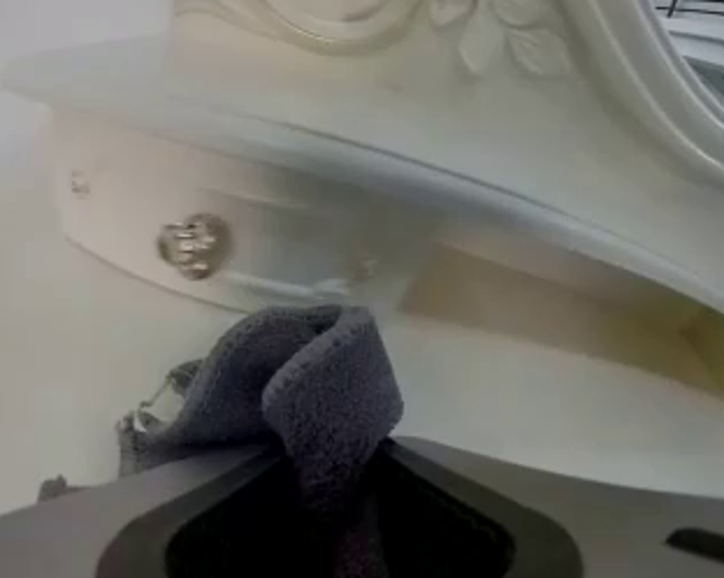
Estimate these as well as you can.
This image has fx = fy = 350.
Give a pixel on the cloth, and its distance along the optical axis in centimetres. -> <316, 384>, 9 centimetres
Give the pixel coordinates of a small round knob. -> <193, 242>
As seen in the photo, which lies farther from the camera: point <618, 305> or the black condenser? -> No black condenser in view, so I can't say.
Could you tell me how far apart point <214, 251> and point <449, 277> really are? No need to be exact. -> 16 centimetres
